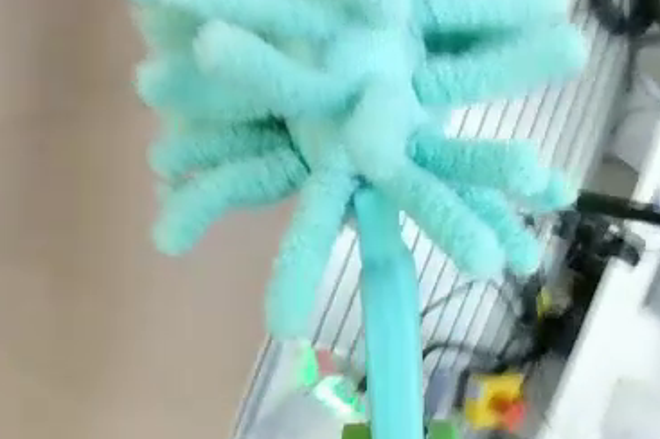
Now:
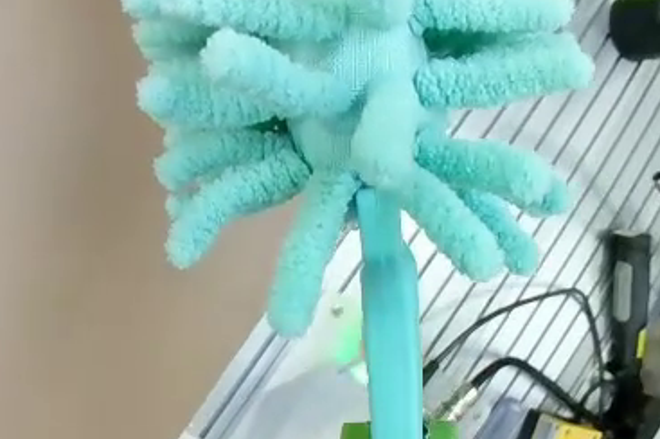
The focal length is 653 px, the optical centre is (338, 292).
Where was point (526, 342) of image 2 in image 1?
[445, 325]
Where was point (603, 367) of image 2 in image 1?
[518, 320]
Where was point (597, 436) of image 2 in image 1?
[518, 379]
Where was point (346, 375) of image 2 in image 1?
[311, 392]
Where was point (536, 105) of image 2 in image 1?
hidden
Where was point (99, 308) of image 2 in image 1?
[141, 430]
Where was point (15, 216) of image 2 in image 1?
[75, 398]
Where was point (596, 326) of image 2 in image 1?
[504, 293]
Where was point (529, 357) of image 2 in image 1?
[451, 334]
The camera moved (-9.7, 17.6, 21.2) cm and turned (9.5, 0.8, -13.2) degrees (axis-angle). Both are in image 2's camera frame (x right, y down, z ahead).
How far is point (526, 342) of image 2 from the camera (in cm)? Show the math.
Same point in image 1: (445, 325)
Lens distortion: small
Without the rotation = (445, 325) rotated by (-9.5, -0.8, 13.2) degrees = (415, 458)
Shift in y = 458 - 342 = 116 px
Pixels from centre = 458 - 292 = 166 px
Depth = (focal length × move down - pixels from centre × move ahead) / shift = (653 × 17.6 - 166 × 21.2) / 116 = (11492.8 - 3519.2) / 116 = 7973.6 / 116 = 68.7 cm
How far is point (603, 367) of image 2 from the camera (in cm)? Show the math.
Same point in image 1: (518, 320)
Lens distortion: too large to triangulate
Depth ≈ 76.2 cm
